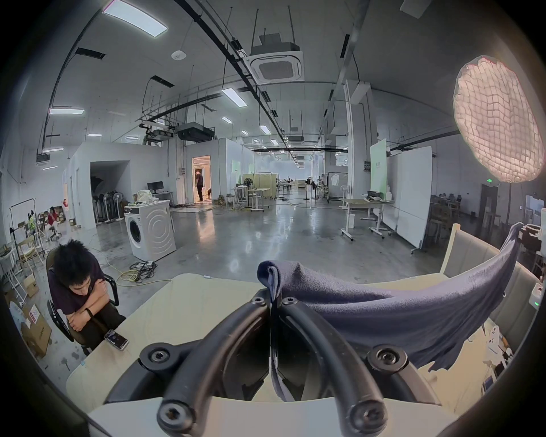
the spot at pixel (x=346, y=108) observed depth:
4.88m
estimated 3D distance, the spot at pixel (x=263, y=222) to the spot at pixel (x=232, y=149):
4.24m
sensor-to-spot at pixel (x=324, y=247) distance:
2.59m
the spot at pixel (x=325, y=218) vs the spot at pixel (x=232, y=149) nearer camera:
the spot at pixel (x=325, y=218)
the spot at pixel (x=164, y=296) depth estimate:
0.74m
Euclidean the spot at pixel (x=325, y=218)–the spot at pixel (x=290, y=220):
0.98m
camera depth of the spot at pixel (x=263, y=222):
4.12m
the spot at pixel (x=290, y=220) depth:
4.29m
